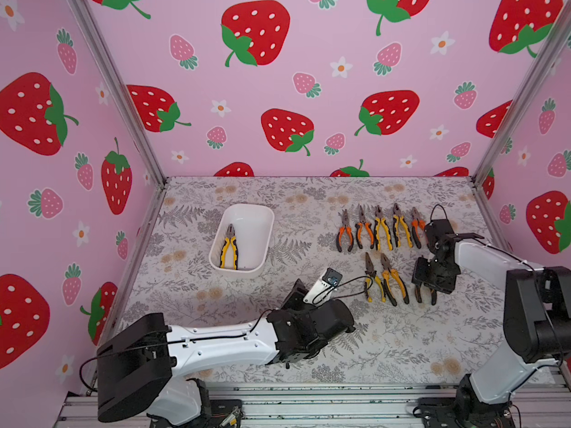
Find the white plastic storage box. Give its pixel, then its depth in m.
(253, 224), 1.091 m
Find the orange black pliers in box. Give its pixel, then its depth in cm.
(358, 227), 108.8 cm
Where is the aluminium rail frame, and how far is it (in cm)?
(315, 425), 74.6 cm
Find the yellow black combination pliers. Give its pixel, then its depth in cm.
(230, 239), 104.8 cm
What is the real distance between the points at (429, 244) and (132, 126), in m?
0.942
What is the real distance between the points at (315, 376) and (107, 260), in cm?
69.0
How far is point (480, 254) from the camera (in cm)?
62.1
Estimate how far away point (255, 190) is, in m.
1.204
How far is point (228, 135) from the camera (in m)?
1.135
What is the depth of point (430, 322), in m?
0.897
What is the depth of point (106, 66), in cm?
90.2
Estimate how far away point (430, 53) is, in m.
0.924
